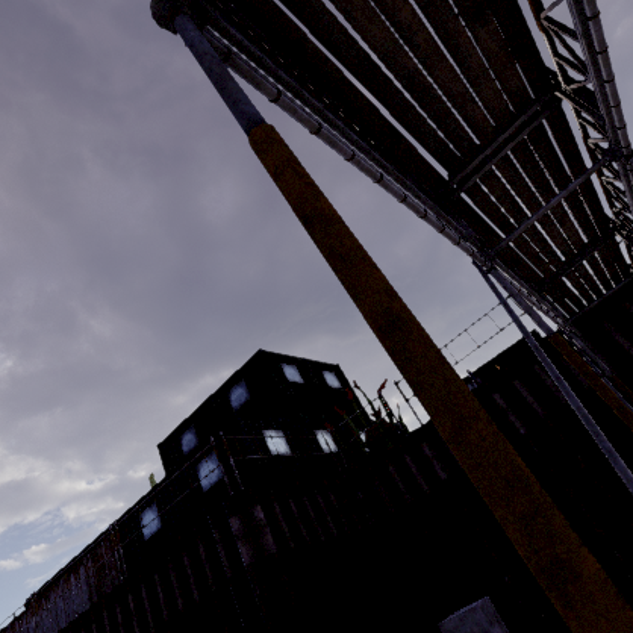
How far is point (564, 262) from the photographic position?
7.82 meters

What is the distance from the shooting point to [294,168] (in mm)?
1284

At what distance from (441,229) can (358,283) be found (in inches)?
122

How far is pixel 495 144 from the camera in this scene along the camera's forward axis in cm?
456

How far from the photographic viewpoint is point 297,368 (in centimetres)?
1743

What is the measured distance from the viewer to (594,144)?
5111mm

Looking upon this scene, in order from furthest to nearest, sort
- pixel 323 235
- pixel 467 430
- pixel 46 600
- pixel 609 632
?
pixel 46 600, pixel 323 235, pixel 467 430, pixel 609 632

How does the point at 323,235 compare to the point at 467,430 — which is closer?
the point at 467,430

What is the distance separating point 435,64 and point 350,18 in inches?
35.2

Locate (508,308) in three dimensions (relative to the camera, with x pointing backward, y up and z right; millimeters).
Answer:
(-3945, 81, 1477)

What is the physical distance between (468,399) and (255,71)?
6.19 ft

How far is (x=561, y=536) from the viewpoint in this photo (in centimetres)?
81

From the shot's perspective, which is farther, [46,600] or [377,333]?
[46,600]

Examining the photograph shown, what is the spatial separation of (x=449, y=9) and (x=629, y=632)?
3.58 meters

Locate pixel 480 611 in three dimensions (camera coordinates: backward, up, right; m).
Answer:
(-7.08, -3.97, 2.19)

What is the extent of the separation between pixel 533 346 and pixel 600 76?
202 centimetres

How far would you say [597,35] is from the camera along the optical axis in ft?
10.1

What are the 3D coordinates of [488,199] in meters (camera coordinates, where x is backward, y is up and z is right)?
(-5.33, 1.28, 1.82)

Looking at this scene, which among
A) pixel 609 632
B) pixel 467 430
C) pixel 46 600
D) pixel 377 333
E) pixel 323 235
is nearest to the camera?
pixel 609 632

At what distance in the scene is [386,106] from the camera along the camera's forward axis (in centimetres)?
366

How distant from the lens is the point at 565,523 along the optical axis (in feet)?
2.74

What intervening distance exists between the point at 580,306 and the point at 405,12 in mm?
8423

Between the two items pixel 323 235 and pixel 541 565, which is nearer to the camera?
pixel 541 565
